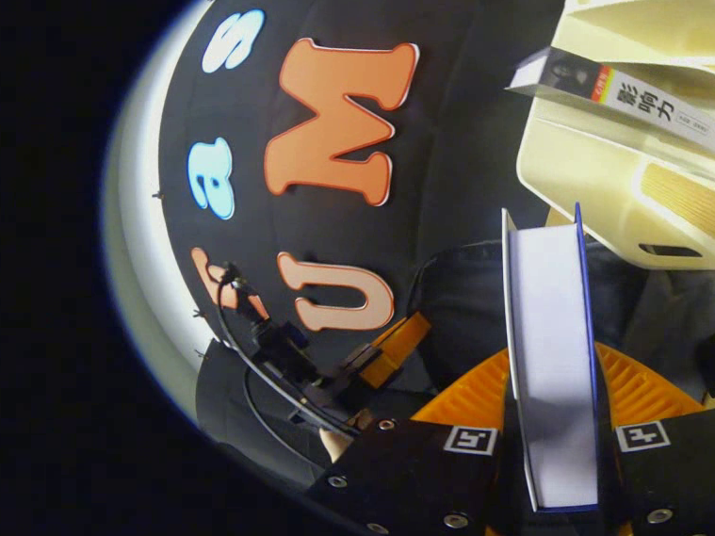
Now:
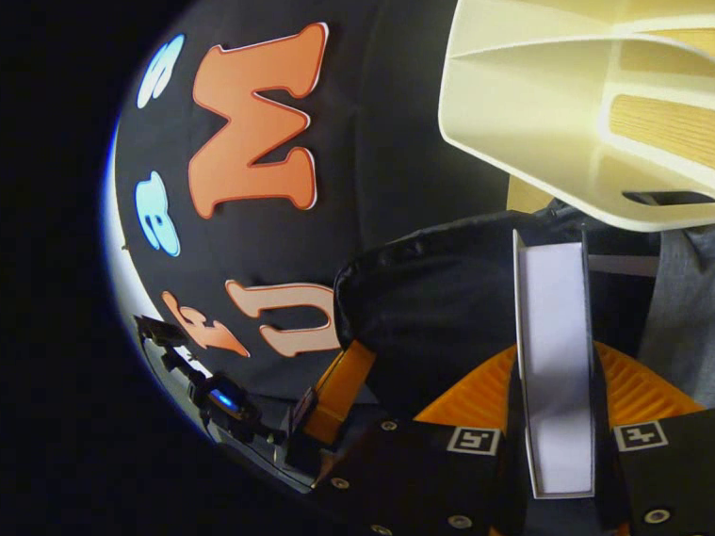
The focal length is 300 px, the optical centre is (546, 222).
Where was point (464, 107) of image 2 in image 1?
[538, 159]
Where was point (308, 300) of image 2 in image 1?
[354, 282]
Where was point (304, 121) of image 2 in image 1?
[389, 131]
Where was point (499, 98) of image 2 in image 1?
[565, 156]
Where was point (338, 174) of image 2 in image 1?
[409, 182]
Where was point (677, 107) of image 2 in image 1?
[690, 182]
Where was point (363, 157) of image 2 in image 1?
[433, 171]
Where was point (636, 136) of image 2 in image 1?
[658, 197]
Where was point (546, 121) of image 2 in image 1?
[596, 177]
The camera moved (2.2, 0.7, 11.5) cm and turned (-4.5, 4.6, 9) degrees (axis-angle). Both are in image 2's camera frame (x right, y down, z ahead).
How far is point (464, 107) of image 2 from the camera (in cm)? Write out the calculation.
Same point in image 1: (538, 159)
Lens distortion: too large to triangulate
Depth by eye ≈ 25.9 cm
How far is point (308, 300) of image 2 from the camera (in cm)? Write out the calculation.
Same point in image 1: (354, 282)
Lens distortion: too large to triangulate
Depth by eye ≈ 46.1 cm
